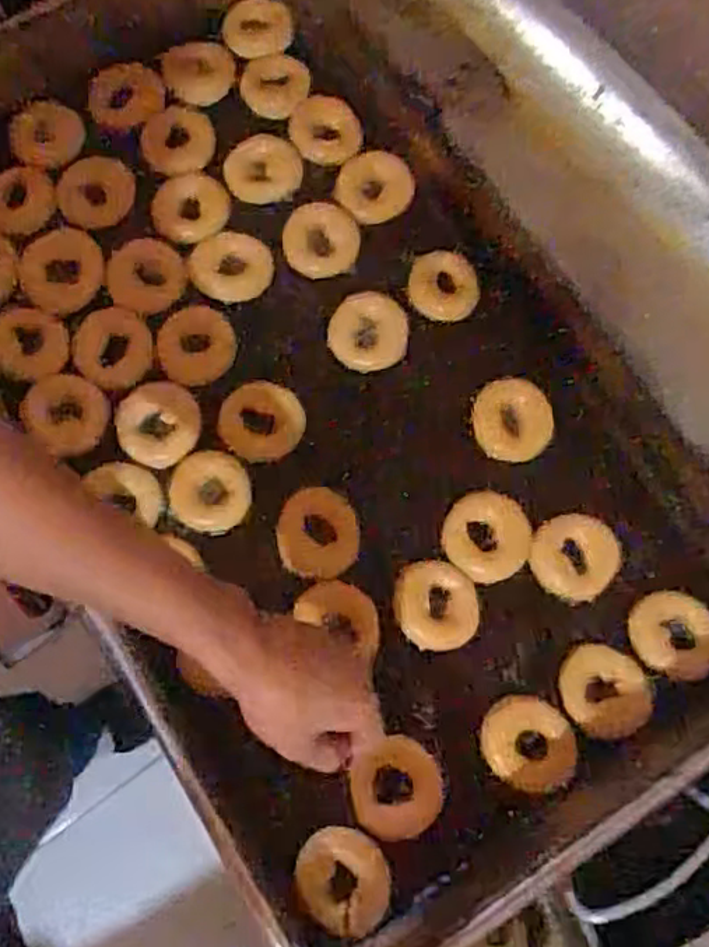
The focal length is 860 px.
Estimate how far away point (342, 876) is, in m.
0.664
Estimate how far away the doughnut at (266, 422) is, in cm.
81.2
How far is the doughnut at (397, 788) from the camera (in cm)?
69.7
